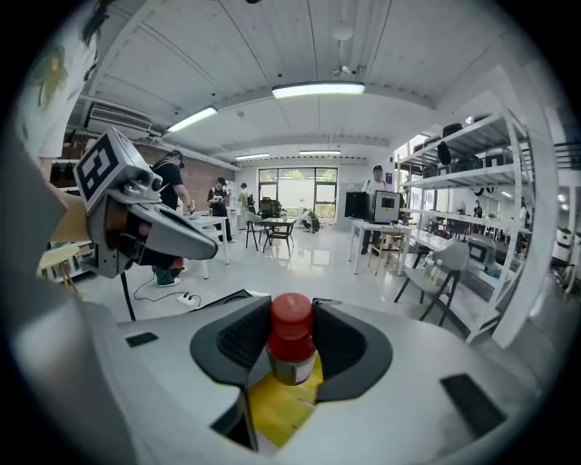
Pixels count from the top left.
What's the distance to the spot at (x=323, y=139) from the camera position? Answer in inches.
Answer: From the lens, the spot at (x=323, y=139) is about 133.2 inches away.
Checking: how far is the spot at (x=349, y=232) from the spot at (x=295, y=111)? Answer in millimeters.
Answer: The direct distance between the spot at (x=349, y=232) and the spot at (x=295, y=111) works out to 4120 millimeters.
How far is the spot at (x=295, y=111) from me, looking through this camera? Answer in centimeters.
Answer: The estimated depth of the spot at (x=295, y=111) from the camera is 228.9 centimeters.
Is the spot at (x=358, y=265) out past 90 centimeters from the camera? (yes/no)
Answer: Yes
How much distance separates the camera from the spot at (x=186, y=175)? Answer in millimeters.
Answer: The distance between the lens and the spot at (x=186, y=175) is 3579 millimeters.
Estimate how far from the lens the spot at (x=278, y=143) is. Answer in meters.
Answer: The estimated depth of the spot at (x=278, y=143) from the camera is 3.595 meters.
